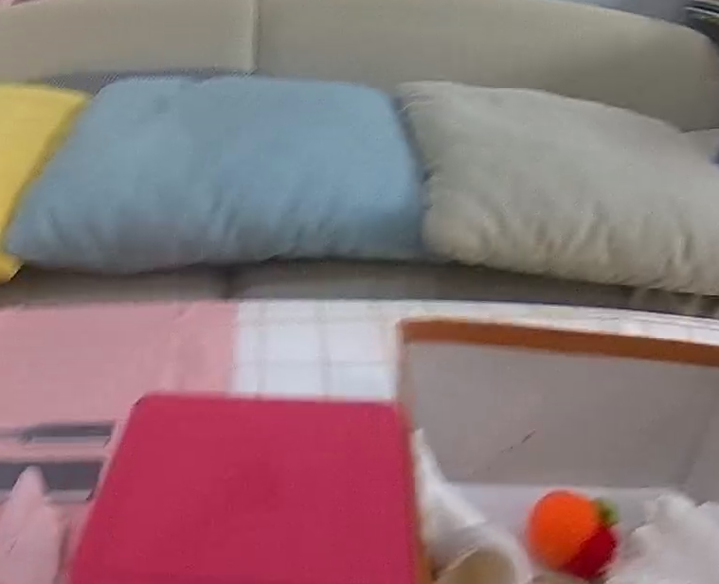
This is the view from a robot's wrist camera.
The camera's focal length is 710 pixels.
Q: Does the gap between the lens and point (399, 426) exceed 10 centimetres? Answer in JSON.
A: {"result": true}
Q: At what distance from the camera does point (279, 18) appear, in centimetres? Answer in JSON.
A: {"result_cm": 125.1}
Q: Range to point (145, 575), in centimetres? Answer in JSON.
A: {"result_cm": 21.1}
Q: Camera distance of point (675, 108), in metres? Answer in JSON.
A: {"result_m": 1.316}
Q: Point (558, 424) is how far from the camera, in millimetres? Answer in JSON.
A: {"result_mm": 402}
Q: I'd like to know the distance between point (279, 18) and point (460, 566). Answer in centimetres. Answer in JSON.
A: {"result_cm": 120.6}
